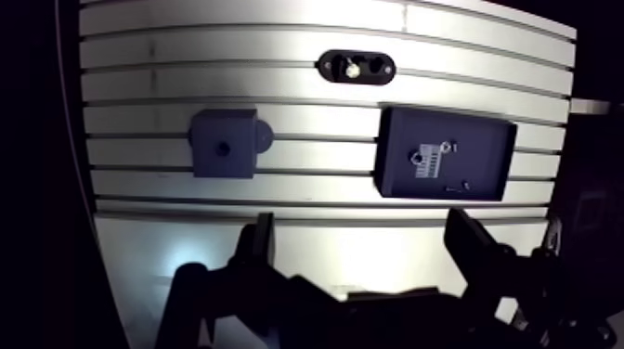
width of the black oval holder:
44 mm.
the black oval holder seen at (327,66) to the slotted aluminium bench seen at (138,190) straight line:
333 mm.
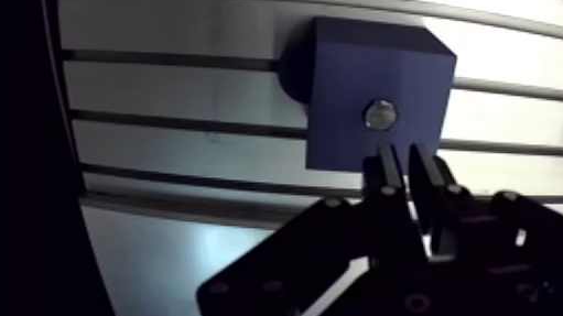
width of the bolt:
17 mm.
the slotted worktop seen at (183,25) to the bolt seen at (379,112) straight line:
148 mm.
